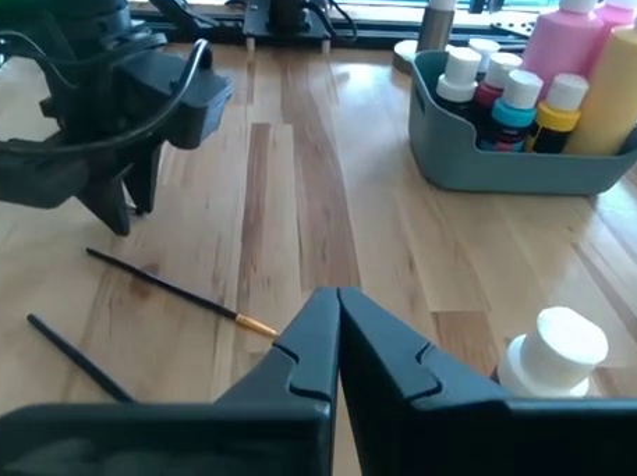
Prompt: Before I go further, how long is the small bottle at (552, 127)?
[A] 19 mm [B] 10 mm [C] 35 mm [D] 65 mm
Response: D

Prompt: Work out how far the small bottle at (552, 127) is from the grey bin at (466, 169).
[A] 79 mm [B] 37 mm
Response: A

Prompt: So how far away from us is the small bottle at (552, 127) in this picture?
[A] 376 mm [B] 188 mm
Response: A

